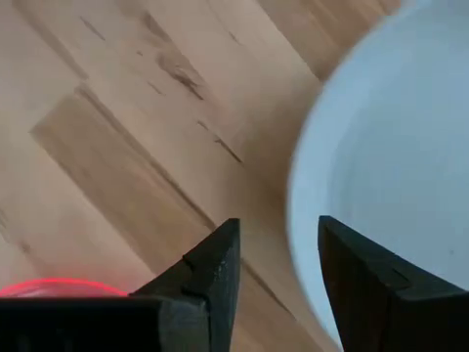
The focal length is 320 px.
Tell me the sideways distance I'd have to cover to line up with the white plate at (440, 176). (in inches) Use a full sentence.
The left/right displacement of the white plate at (440, 176) relative to the tool tip is 3.6 in right.

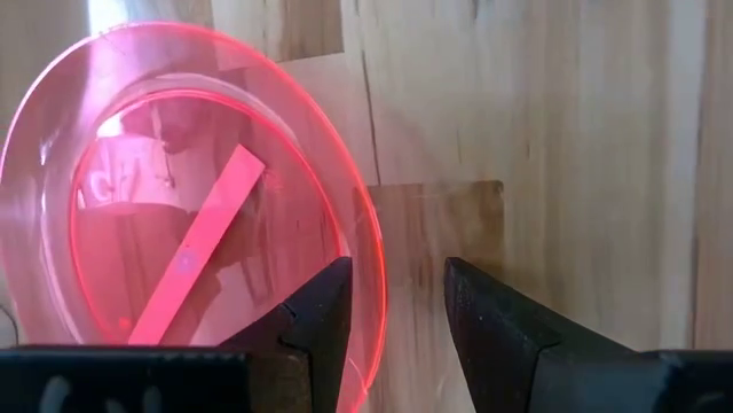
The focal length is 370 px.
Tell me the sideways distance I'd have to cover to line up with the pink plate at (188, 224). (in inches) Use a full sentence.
The left/right displacement of the pink plate at (188, 224) relative to the tool tip is 3.1 in left.

